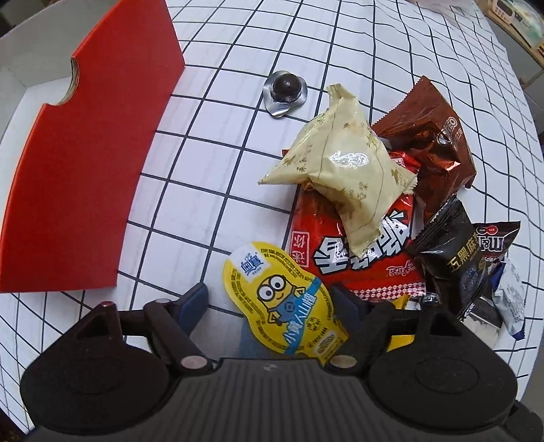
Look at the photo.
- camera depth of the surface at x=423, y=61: 208 mm.
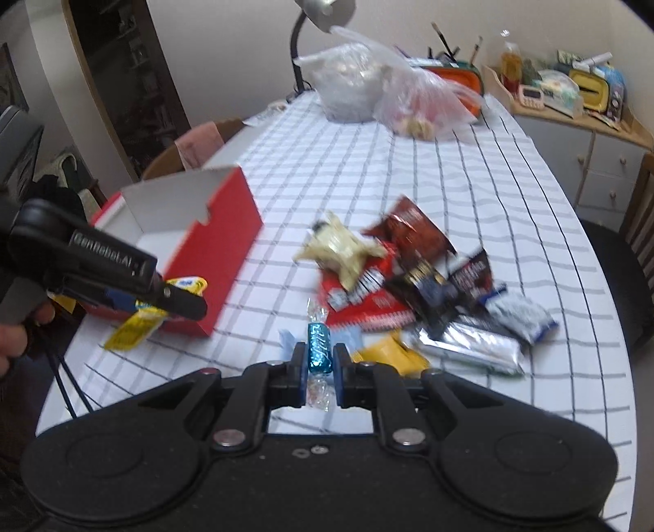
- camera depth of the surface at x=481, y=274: 274 mm.
